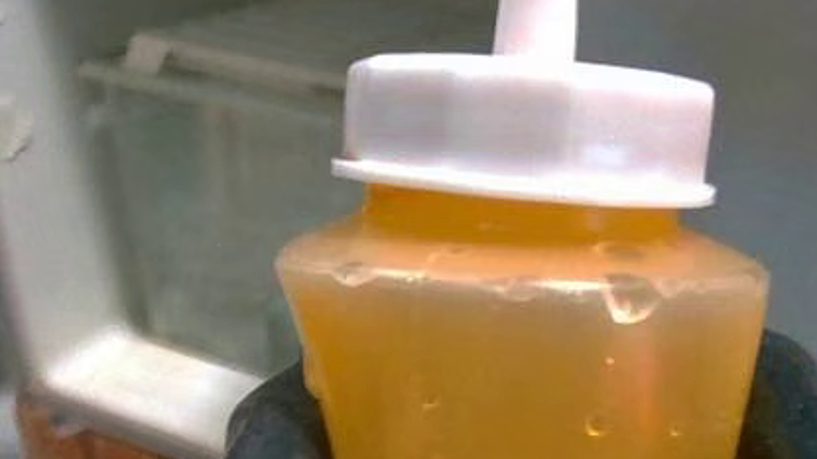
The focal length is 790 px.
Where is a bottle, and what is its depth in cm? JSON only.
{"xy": [532, 349], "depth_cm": 6.0}
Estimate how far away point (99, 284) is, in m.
0.629
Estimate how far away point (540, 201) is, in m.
0.064
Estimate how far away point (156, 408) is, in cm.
61.1
